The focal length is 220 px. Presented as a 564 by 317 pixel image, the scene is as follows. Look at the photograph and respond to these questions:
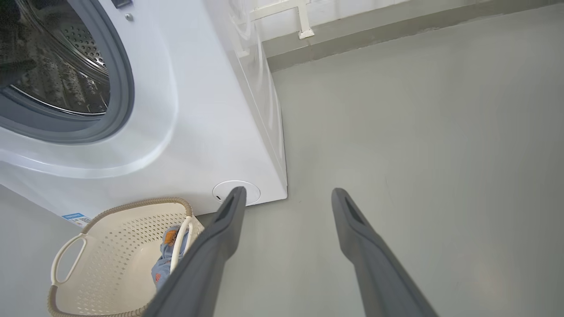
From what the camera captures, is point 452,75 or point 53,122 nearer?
point 53,122

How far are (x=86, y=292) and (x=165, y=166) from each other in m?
0.31

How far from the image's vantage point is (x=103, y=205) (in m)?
0.49

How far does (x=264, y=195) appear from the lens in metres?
0.50

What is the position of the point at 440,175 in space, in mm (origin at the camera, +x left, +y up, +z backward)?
(-346, -43, -470)

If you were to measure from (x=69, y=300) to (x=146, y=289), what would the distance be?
0.13m

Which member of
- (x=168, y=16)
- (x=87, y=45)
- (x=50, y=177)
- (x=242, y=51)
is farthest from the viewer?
(x=87, y=45)

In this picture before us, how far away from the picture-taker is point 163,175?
0.43 meters

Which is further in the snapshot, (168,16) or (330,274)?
(330,274)

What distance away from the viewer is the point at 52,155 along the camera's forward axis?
1.296 ft

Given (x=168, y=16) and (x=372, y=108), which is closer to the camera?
(x=168, y=16)

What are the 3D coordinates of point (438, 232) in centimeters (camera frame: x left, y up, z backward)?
(-29.0, -14.2, -39.8)

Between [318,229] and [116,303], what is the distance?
0.46 metres

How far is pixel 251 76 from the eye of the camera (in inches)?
15.34

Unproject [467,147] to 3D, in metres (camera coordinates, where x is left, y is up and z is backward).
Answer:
(-0.431, 0.020, -0.498)

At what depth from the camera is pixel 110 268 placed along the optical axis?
480 mm

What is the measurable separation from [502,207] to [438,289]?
0.680 feet

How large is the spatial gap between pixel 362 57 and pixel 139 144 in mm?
885

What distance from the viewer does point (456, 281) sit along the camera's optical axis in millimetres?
342

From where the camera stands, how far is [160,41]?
0.26m

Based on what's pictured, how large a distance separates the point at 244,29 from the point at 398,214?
474mm

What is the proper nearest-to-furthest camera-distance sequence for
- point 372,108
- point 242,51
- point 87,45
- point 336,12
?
point 242,51
point 87,45
point 372,108
point 336,12

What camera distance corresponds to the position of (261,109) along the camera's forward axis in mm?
416
